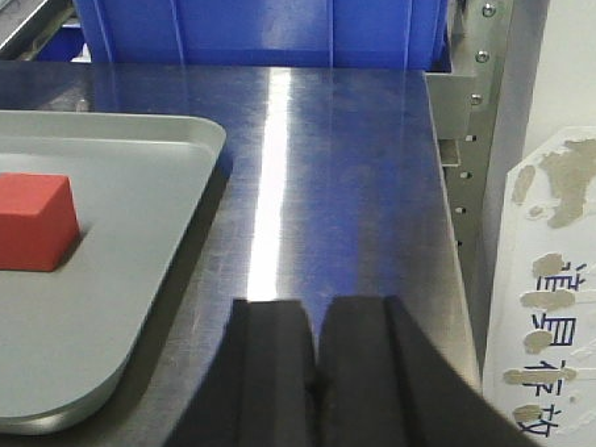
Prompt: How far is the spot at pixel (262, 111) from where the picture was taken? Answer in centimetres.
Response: The estimated depth of the spot at pixel (262, 111) from the camera is 49.2 cm.

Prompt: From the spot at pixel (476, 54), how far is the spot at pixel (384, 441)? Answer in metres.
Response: The segment joining the spot at pixel (476, 54) and the spot at pixel (384, 441) has a length of 0.647 m.

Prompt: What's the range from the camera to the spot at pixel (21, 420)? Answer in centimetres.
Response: The spot at pixel (21, 420) has a depth from the camera of 24.4 cm.

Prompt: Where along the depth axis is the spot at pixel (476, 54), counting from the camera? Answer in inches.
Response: The distance between the lens and the spot at pixel (476, 54) is 26.3 in.

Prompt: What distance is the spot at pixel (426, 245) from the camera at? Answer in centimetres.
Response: From the lens, the spot at pixel (426, 245) is about 34.8 cm away.

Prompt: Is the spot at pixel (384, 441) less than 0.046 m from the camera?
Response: No

